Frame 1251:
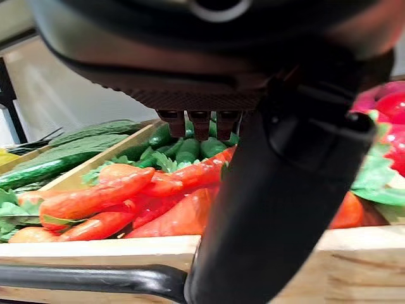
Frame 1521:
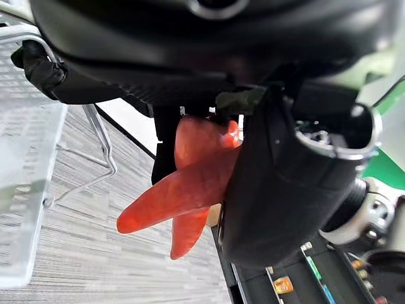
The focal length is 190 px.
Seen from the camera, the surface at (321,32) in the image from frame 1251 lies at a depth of 44 mm.
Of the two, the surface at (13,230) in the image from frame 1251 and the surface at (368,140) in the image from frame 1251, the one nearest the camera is the surface at (368,140) in the image from frame 1251.
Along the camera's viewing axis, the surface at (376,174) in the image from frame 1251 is 144 mm out.
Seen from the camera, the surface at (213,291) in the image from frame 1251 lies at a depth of 83 mm.
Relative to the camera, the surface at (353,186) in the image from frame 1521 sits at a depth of 191 mm.
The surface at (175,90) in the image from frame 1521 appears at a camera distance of 63 mm.
